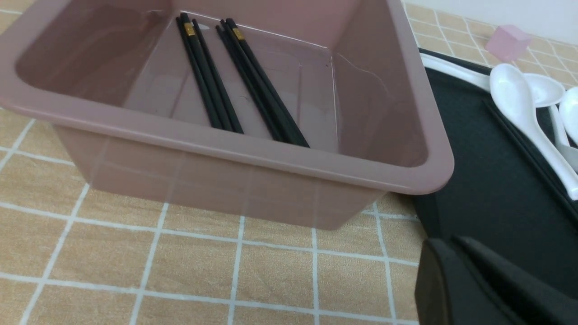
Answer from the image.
> Which one is more distant from the lens: pixel [436, 256] or pixel [520, 130]?
Pixel [520, 130]
> Depth reading at pixel [80, 100]?
About 171 millimetres
> Is the camera closer to pixel [503, 239] than to pixel [426, 138]? (Y/N)
N
> Pixel [507, 87] or pixel [554, 164], farther from camera?
Pixel [507, 87]
> What is the Euclidean distance between pixel [554, 164] and pixel [426, 138]?
About 219 millimetres
> Pixel [503, 239] to pixel [507, 87], how far?
About 195 millimetres
